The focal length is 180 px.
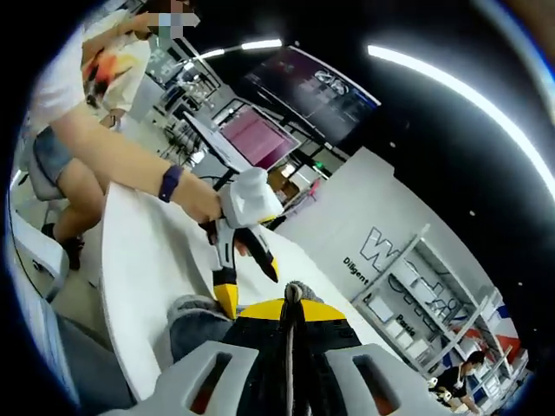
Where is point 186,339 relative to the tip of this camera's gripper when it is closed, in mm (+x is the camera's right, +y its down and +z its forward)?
(-113, 66, 3)

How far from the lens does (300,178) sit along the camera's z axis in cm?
386.8

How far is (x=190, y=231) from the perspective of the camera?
0.302 metres

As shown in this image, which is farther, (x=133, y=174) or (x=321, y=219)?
(x=321, y=219)

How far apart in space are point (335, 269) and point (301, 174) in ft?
7.066

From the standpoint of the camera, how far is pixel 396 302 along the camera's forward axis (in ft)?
7.120

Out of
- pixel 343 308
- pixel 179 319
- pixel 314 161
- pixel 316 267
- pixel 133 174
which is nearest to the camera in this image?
pixel 179 319

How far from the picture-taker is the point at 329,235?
9.114 ft

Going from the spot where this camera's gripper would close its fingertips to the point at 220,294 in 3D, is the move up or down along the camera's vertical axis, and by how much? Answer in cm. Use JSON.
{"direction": "down", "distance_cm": 4.2}

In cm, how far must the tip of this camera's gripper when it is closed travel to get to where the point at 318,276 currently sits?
86.6

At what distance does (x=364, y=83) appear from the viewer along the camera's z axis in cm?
189.8

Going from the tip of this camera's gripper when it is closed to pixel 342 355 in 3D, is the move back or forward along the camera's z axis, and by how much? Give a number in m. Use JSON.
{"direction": "back", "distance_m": 0.068}

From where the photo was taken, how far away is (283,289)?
1.464 feet

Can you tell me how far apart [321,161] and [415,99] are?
2504 mm

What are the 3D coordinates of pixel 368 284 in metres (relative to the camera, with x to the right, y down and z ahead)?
(1.188, 1.006, 2.419)

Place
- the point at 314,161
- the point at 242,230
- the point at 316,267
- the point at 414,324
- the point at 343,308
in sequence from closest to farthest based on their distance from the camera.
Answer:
the point at 242,230 < the point at 343,308 < the point at 316,267 < the point at 414,324 < the point at 314,161

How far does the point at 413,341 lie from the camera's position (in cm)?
162.2

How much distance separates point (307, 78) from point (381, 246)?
2510 millimetres

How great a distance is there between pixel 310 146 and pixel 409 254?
3.025 m

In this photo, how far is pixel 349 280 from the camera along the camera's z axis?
2.541m

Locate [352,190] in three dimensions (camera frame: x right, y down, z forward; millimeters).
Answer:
(1011, -424, 2787)

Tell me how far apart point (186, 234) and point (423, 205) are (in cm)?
319.2

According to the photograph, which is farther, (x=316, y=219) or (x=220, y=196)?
(x=316, y=219)

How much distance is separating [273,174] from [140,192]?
10.567 feet

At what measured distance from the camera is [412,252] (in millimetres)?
2276

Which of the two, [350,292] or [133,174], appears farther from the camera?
[350,292]

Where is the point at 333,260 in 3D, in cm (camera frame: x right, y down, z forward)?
(67.8, 66.2, 269.2)
